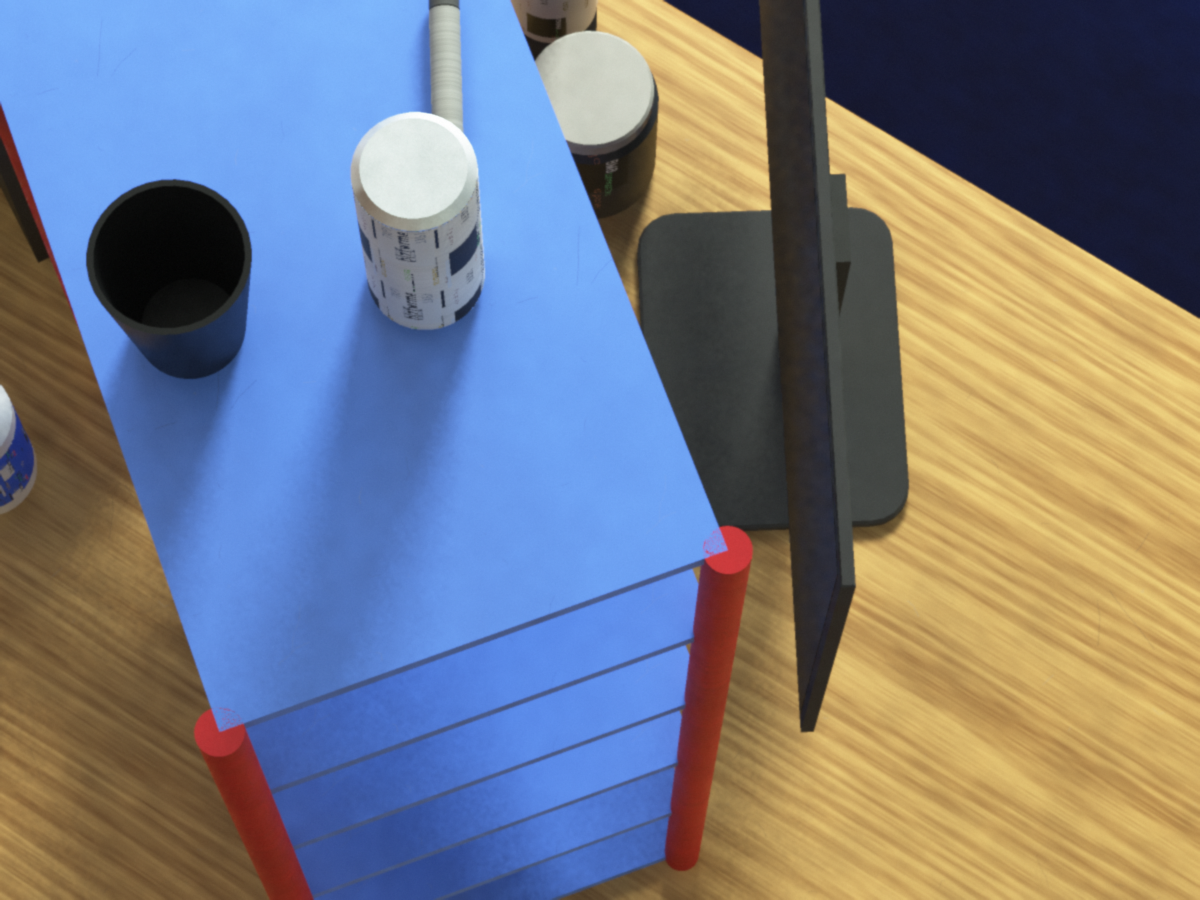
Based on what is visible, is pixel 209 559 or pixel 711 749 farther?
pixel 711 749

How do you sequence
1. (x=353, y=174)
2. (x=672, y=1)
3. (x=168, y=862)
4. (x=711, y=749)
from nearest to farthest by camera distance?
(x=353, y=174) → (x=711, y=749) → (x=168, y=862) → (x=672, y=1)

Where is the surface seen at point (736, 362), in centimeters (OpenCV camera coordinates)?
(9.0, -5.8, 235.0)

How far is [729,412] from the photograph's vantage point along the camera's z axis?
7.676ft

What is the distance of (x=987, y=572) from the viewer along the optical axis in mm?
2319

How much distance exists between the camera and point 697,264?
7.776 ft

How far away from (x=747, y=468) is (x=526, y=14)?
0.332m

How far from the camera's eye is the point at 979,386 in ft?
7.732

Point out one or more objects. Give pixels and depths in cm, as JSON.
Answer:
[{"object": "cup", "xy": [174, 274], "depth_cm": 160.3}, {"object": "marker", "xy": [446, 61], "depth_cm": 163.0}]

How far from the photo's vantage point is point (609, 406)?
1.597 meters

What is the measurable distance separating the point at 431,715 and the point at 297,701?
0.153 metres

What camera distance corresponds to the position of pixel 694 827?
2127 millimetres

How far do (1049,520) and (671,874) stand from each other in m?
0.340

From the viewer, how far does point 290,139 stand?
64.32 inches

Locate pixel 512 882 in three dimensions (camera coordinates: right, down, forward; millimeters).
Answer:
(-55, 272, 2247)

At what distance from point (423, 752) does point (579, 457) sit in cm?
30.3

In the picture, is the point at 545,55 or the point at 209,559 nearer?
the point at 209,559

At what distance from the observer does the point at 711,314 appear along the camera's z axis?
92.90 inches
